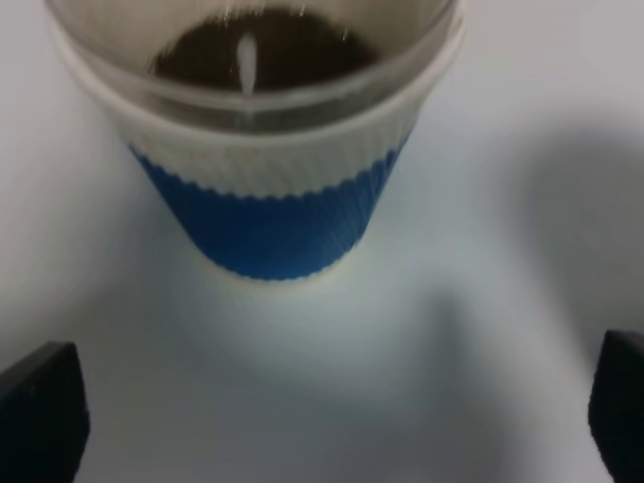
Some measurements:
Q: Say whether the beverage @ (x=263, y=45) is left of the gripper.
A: yep
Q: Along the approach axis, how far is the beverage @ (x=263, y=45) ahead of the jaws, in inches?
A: 2.8 in
